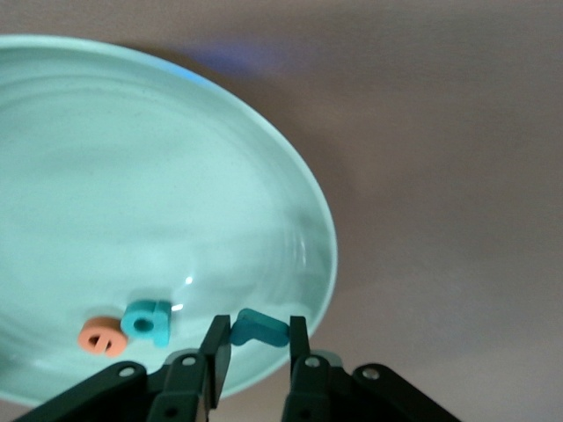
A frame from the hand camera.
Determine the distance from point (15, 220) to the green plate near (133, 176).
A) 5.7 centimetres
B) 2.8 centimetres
A)
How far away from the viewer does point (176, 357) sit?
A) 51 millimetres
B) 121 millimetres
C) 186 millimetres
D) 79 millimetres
B)
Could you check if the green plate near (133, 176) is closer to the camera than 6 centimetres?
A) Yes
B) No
B)
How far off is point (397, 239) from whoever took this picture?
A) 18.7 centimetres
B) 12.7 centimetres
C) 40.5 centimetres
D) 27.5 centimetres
A)
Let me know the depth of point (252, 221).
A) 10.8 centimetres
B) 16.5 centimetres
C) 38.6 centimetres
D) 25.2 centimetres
B)
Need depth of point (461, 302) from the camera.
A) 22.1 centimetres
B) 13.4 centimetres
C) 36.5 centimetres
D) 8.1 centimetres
A)
